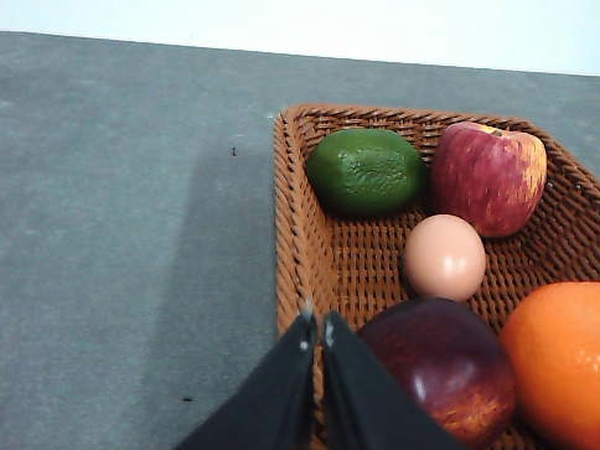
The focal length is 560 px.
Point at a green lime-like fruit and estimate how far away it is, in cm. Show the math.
Pixel: (366, 170)
Opposite edges: (366, 129), (366, 216)
Apparent size = 216 − 129 = 87 px
Actual size ≈ 5.6 cm
Depth = focal length × actual size / apparent size = 560 × 5.6 / 87 = 36.0 cm
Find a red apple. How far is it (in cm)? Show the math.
Pixel: (490, 177)
Opposite edges: (432, 170), (542, 192)
Apparent size = √((542 − 432)² + (192 − 170)²) = 112 px
Actual size ≈ 6.8 cm
Depth = focal length × actual size / apparent size = 560 × 6.8 / 112 = 34.0 cm
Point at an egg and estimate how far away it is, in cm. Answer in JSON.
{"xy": [444, 255], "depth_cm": 29.1}
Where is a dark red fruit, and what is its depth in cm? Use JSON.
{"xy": [446, 363], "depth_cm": 19.7}
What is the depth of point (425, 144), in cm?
41.6
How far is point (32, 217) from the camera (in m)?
0.36
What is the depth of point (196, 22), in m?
0.69
